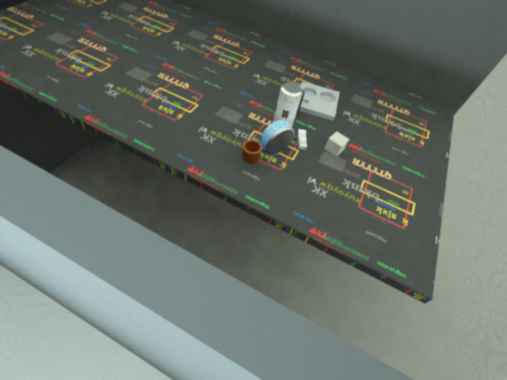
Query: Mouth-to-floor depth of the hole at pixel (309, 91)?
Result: 0.5 in
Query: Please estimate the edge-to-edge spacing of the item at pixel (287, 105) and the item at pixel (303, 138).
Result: 0.8 in
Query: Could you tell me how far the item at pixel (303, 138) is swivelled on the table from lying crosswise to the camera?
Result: 87 degrees
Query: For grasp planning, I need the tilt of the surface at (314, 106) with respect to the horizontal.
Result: 1 degree
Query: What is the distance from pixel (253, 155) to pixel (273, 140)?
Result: 2.4 in
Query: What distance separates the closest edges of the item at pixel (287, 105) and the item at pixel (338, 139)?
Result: 4.1 in
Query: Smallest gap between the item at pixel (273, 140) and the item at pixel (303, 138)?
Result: 1.2 in
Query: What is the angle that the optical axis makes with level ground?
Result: 53 degrees
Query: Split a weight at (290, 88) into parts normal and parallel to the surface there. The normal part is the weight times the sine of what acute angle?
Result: 89 degrees
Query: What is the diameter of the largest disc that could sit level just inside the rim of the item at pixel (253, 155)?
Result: 1.5 in
